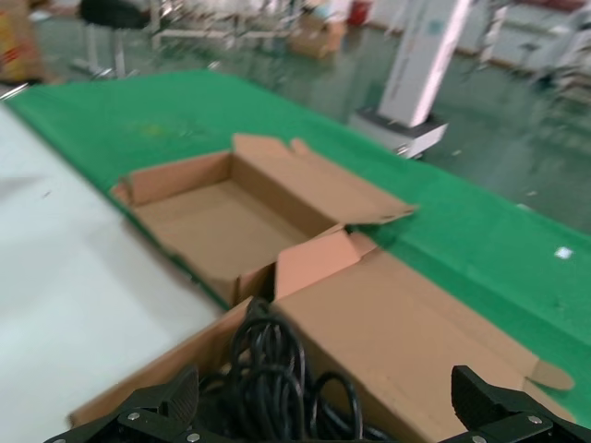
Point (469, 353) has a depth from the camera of 15.9 inches.
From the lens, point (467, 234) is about 24.2 inches away.
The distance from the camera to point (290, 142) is 29.9 inches.
